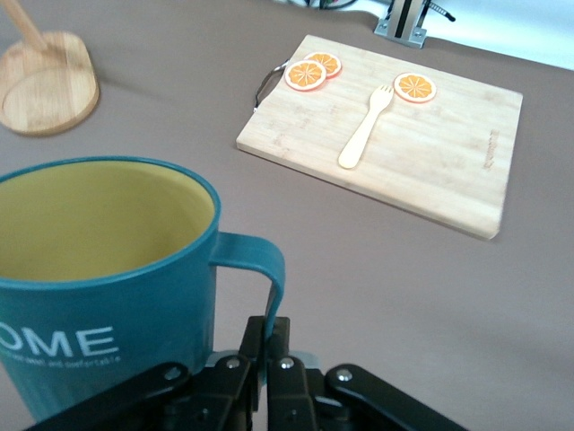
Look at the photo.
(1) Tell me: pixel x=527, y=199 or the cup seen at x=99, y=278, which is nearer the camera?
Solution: The cup seen at x=99, y=278
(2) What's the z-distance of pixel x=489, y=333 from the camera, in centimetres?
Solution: 34.8 centimetres
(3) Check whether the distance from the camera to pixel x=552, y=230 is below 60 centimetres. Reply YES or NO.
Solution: YES
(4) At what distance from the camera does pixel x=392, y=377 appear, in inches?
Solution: 13.0 inches
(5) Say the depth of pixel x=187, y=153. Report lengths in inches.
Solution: 18.0 inches
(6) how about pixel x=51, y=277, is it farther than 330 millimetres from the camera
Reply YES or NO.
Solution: NO
